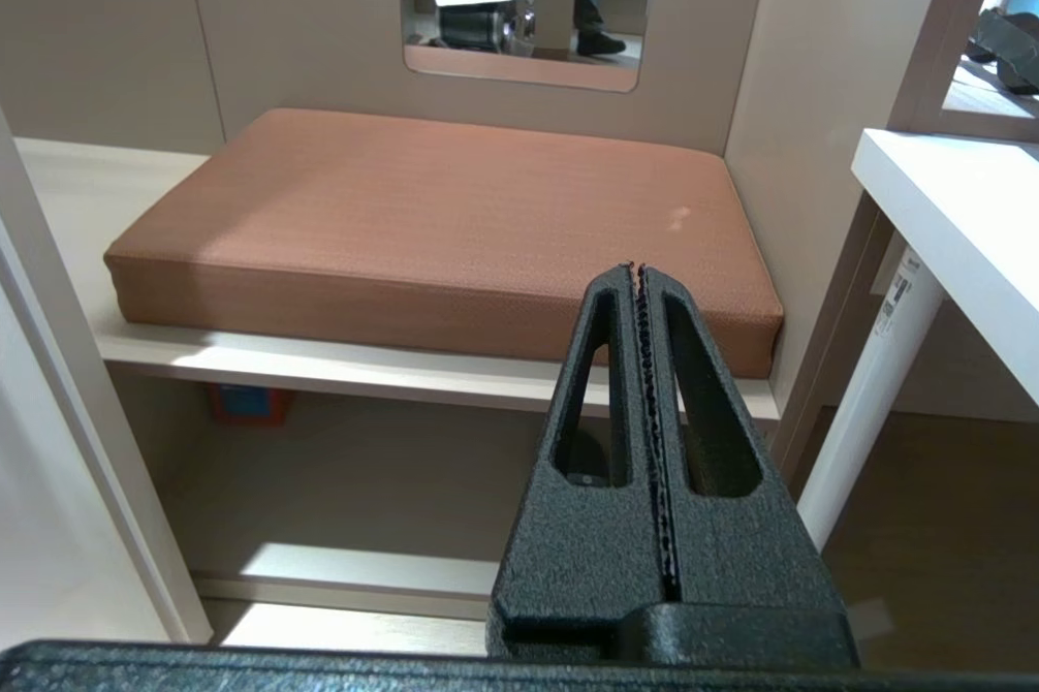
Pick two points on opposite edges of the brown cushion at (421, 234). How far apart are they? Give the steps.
Actual span ~ 66.4 cm
Edge pixels: (149, 209), (765, 266)
Span in pixels = sqrt((765 - 149)**2 + (266 - 209)**2) = 619 px
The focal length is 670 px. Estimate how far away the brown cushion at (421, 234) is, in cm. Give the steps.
Depth = focal length * actual span / span in pixels = 670 * 66.4 / 619 = 71.9 cm
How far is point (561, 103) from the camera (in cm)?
98.7
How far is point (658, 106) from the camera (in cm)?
98.2
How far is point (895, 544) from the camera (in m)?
1.051
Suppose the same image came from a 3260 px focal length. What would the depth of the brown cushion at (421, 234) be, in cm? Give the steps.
Depth = focal length * actual span / span in pixels = 3260 * 66.4 / 619 = 349.7 cm
